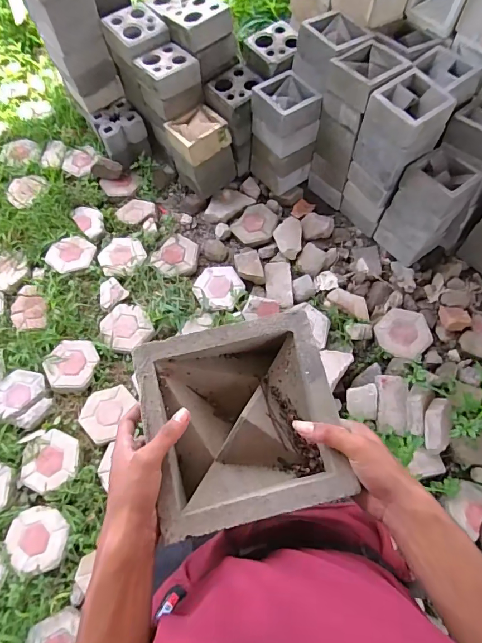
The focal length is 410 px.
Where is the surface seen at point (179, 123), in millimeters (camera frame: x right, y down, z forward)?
(-261, -847, 1743)

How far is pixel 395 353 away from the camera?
5.299 ft

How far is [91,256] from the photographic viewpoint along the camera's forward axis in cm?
183.2

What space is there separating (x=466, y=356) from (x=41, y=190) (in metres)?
1.984

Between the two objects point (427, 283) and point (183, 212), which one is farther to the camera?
point (183, 212)

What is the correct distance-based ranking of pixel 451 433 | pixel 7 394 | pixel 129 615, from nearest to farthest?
pixel 129 615, pixel 451 433, pixel 7 394

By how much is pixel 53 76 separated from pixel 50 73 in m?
0.047

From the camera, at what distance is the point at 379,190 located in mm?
1596

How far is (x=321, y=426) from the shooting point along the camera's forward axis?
0.412 m

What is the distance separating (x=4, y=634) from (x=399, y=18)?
2.436 m

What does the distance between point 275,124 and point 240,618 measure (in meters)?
1.629

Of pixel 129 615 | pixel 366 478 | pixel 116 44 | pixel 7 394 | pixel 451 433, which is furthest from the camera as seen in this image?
pixel 116 44

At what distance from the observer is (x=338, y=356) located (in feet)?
4.939

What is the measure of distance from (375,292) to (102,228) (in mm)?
1260

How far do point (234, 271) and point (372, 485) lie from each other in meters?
1.388

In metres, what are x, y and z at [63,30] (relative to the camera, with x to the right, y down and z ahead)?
(-0.722, -1.186, 1.663)

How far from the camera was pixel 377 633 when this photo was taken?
238 mm

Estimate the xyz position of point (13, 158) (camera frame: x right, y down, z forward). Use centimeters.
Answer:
(-115.6, -83.0, 207.5)

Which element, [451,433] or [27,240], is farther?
[27,240]

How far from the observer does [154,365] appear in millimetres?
443

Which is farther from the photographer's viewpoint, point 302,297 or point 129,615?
point 302,297

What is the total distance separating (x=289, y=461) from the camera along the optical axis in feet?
1.475

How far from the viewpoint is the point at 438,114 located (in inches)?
52.03
